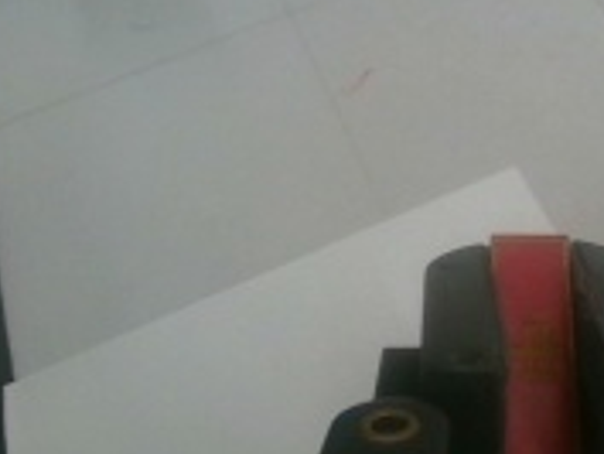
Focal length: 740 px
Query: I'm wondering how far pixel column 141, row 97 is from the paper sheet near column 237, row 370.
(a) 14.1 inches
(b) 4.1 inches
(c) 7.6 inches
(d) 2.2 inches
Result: b
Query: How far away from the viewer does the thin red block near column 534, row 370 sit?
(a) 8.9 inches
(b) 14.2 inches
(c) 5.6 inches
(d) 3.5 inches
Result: d
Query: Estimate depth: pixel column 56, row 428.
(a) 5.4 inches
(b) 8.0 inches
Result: b
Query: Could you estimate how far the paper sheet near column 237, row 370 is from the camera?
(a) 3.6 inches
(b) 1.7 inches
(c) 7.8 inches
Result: c
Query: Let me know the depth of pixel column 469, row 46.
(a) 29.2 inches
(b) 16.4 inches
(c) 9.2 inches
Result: c
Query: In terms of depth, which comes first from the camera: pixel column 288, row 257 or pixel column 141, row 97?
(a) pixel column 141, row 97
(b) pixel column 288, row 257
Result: b
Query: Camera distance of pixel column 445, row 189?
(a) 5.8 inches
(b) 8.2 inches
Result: b
